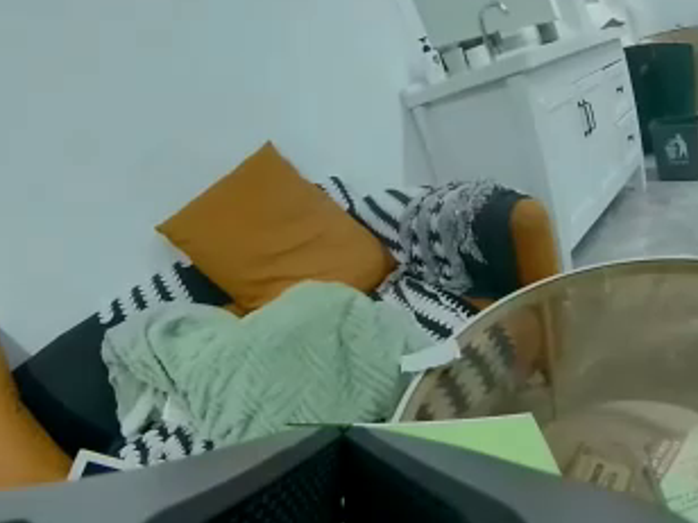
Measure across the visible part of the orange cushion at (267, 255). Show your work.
Actual size ≈ 35.9 cm
Endpoints: (230, 295), (325, 195)
Size in pixels = √((325 − 230)² + (295 − 195)²) = 138 px
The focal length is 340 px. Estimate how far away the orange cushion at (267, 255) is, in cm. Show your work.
Distance = focal length × actual size ÷ size in pixels = 340 × 35.9 ÷ 138 = 88.4 cm
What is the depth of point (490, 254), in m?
0.626
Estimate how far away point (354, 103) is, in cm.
109.8
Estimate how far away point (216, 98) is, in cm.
89.5
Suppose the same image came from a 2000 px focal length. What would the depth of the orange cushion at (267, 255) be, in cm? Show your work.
Distance = focal length × actual size ÷ size in pixels = 2000 × 35.9 ÷ 138 = 520.3 cm
